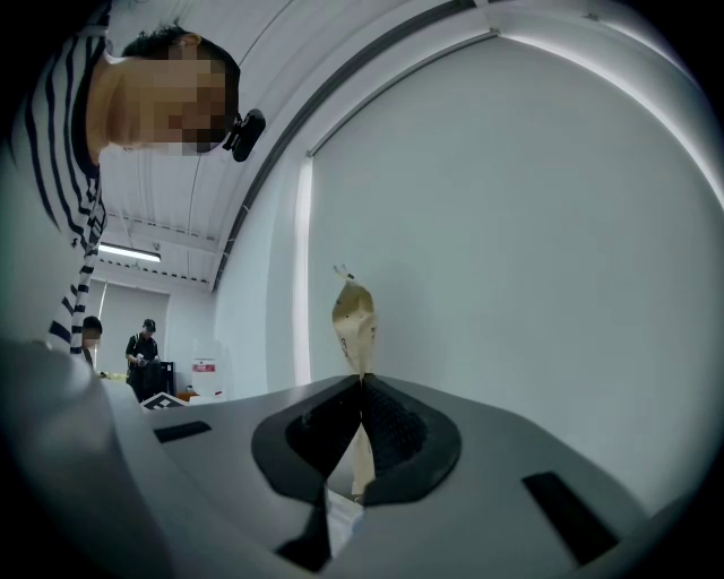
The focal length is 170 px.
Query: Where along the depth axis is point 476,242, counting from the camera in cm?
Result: Estimated at 31.3 cm.
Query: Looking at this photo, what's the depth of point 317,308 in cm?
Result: I'd say 61.8 cm.
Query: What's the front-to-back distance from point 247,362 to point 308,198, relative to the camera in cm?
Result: About 21.9 cm.
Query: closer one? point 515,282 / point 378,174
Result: Looks like point 515,282.
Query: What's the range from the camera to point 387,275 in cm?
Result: I'd estimate 44.3 cm.
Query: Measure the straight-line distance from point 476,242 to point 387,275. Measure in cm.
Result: About 22.6 cm, straight-line.
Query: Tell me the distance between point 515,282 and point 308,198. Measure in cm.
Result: Somewhere around 98.8 cm.
